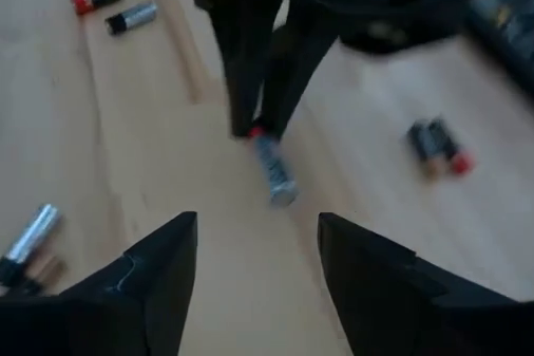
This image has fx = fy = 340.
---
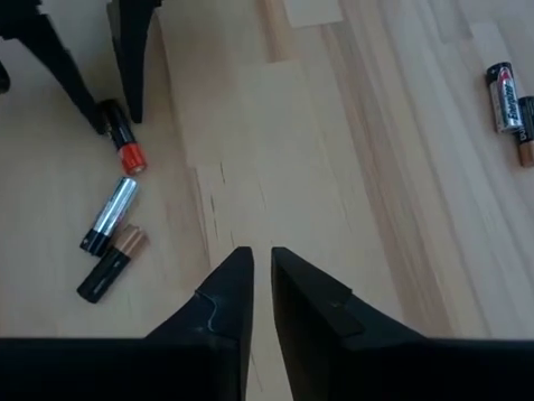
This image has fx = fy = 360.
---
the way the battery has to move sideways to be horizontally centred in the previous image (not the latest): right.
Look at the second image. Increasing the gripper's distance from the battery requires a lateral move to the left.
